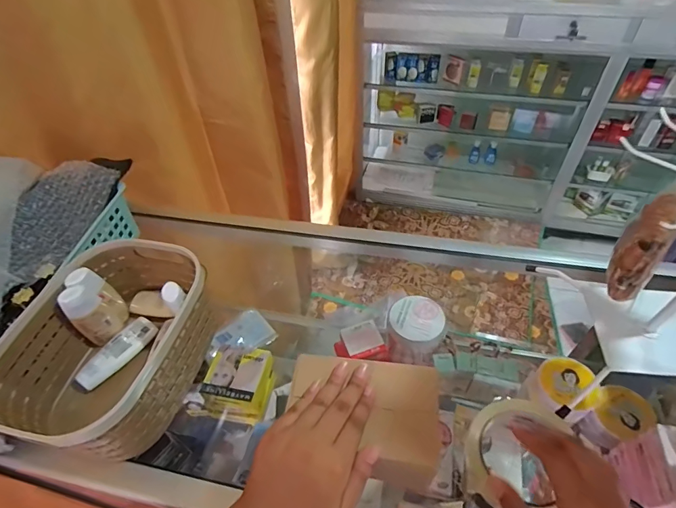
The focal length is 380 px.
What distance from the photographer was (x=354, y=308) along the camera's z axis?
5.425 feet

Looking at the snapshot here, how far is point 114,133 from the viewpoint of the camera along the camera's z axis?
0.663 m

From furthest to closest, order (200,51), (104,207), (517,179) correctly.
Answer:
1. (517,179)
2. (200,51)
3. (104,207)

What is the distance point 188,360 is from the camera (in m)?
0.409

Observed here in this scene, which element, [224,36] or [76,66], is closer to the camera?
[76,66]

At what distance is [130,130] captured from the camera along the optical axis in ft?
2.236

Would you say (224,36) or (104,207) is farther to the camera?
(224,36)

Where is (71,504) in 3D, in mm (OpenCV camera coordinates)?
(-550, 519, 784)

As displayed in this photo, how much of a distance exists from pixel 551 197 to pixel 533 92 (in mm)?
474

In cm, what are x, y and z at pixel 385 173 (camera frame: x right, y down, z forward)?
(25.1, -42.2, 203.6)

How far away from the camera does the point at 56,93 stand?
563mm

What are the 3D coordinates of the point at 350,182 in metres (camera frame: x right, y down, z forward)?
(0.065, -0.348, 1.905)

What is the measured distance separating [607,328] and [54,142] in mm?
793

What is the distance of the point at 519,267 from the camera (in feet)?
5.770

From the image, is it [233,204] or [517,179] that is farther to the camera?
[517,179]

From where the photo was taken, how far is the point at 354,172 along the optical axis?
6.156 feet

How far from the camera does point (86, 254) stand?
17.26 inches

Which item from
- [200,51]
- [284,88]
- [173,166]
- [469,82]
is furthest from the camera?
[469,82]

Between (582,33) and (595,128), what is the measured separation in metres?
0.376

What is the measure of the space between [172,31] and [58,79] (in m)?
0.202

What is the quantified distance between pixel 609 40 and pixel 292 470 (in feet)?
5.534

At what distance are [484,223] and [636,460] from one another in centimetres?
151.4

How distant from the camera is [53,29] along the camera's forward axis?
1.703 feet
